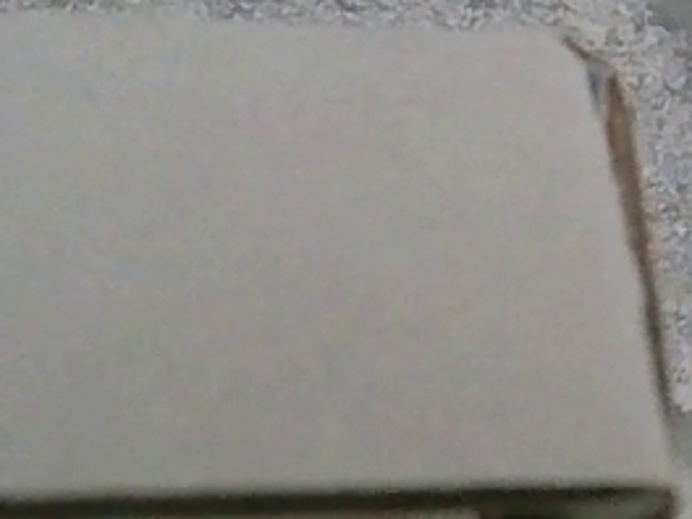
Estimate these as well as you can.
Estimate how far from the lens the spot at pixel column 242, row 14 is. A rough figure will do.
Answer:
Roughly 13 cm.
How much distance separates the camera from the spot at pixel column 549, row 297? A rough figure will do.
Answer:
Its depth is about 4 cm.
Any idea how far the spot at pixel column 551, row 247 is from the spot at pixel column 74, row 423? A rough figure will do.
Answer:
2 cm
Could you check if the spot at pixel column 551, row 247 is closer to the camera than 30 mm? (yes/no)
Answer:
No
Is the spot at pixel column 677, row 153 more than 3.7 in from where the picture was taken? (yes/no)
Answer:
Yes
